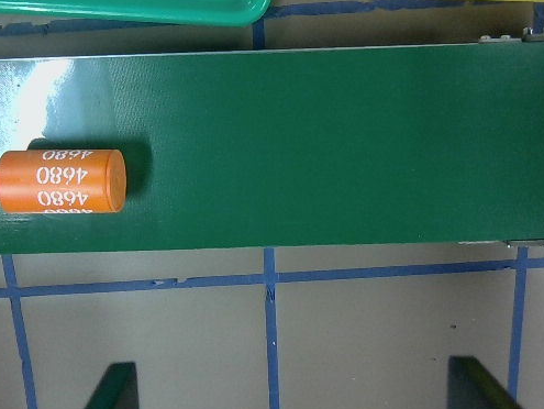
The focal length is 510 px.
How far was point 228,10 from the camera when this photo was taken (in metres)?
0.40

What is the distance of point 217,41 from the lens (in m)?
0.43

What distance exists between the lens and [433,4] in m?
0.43

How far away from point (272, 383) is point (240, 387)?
33 mm

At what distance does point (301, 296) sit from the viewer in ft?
1.63

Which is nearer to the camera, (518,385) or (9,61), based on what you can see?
(9,61)

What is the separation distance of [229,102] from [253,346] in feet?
0.84

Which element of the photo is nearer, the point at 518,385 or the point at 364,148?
the point at 364,148

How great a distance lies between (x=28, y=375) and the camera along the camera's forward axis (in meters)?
0.51

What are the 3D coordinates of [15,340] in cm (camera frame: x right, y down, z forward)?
(-25.4, 13.5, 50.1)

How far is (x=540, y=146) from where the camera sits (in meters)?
0.39

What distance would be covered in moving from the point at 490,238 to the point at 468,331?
0.15 m

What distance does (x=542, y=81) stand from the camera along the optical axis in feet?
1.25

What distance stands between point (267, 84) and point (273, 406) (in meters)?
0.34

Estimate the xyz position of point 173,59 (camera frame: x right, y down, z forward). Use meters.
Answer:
(-0.073, -0.106, 0.367)

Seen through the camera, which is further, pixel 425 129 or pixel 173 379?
pixel 173 379

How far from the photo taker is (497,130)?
388 mm

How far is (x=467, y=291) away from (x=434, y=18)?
259 mm

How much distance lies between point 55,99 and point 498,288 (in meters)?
0.43

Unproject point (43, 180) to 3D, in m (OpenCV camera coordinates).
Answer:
(-0.163, -0.017, 0.356)

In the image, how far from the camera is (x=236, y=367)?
517 mm
